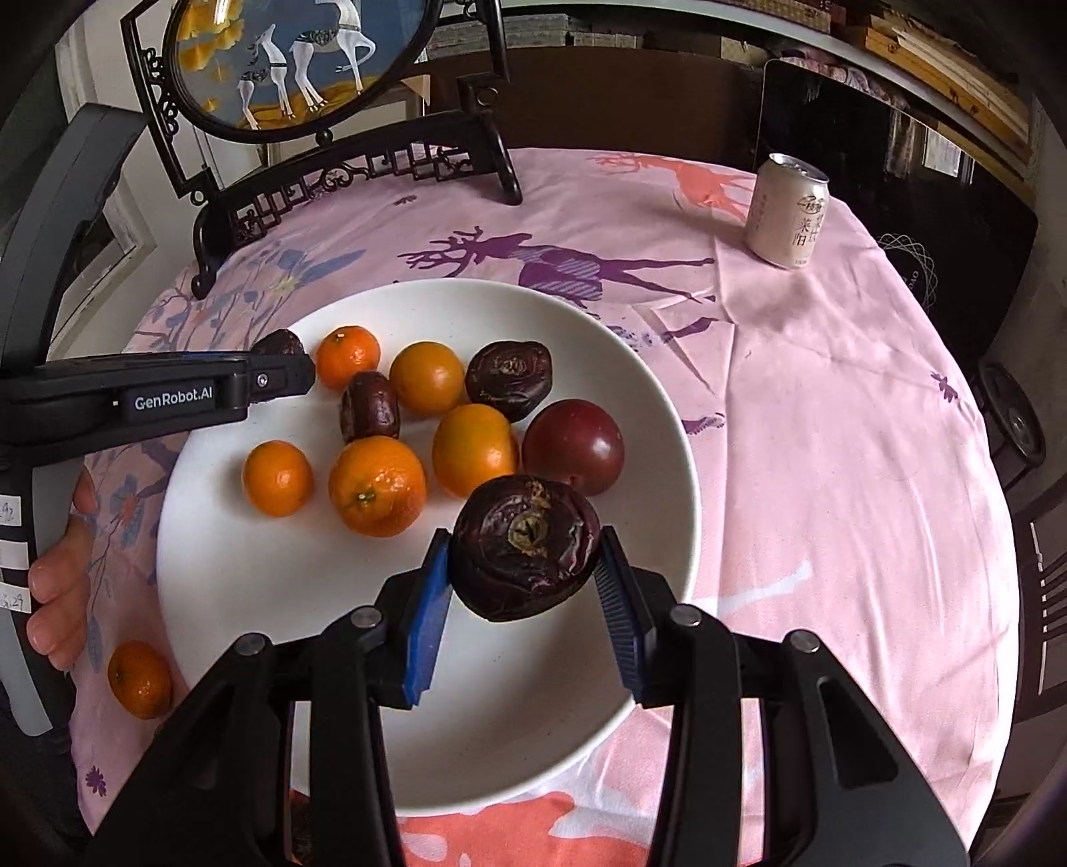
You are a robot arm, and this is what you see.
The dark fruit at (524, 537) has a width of 3.8 centimeters.
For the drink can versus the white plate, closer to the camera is the white plate.
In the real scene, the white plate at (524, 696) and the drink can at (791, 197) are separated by 35.3 centimeters, point to point.
